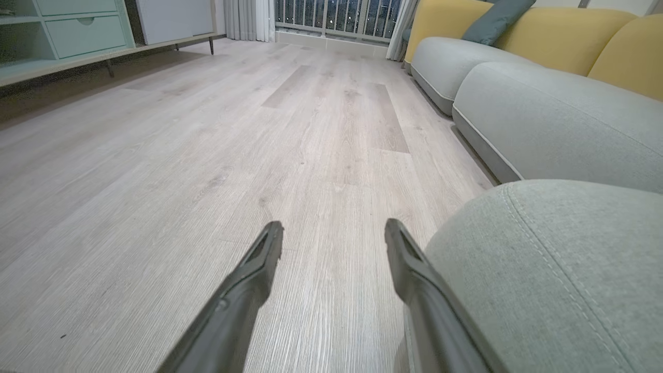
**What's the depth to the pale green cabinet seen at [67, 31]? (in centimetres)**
Approximately 103.4 centimetres.

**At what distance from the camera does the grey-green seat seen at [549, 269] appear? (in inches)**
Roughly 7.3 inches.

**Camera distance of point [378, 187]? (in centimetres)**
87.7 centimetres, roughly.

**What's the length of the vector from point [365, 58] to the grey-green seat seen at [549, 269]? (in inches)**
Roughly 136.4 inches.

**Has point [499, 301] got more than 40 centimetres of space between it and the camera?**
no

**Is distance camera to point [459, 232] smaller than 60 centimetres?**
yes

